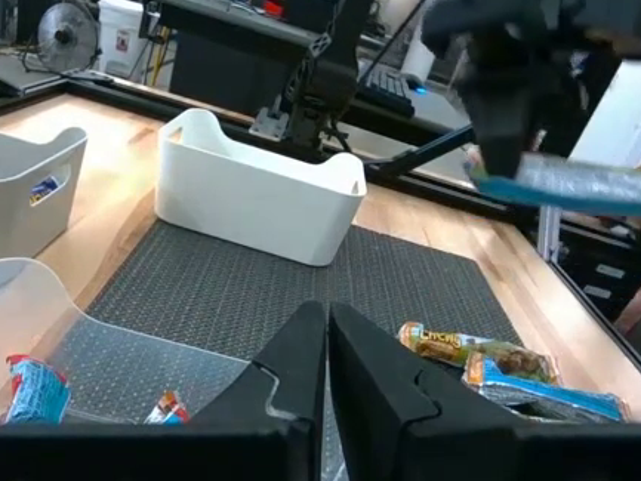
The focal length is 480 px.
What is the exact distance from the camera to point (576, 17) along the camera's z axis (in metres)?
0.293

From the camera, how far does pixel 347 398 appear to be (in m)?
0.086

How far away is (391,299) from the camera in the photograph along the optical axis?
0.484 metres

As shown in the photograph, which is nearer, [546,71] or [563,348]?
[546,71]

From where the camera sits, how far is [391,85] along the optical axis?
3.533 ft

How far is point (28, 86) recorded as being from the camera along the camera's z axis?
640 mm

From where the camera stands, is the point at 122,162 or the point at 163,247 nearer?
the point at 163,247

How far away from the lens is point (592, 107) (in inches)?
27.81

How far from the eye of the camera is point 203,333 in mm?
354

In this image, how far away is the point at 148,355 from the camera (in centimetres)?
30.5

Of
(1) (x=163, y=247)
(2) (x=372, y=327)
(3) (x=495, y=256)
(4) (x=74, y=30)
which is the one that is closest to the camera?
(2) (x=372, y=327)

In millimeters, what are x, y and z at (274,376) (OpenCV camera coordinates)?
(-7, 20, 70)

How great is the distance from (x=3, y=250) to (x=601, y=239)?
2.749ft

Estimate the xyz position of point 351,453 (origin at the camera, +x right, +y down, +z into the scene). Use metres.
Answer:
(0.005, 0.037, 0.085)

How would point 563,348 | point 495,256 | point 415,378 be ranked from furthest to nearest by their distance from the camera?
point 495,256, point 563,348, point 415,378

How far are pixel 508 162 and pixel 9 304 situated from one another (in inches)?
12.36

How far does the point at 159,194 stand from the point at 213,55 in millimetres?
885

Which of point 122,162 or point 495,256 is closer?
point 122,162

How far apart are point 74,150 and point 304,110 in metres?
0.472

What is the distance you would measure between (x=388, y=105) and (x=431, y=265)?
0.525m

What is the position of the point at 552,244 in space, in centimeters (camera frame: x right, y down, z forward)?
(34.2, 0.7, 73.7)

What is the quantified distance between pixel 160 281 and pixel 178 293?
20mm

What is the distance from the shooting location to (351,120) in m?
1.016
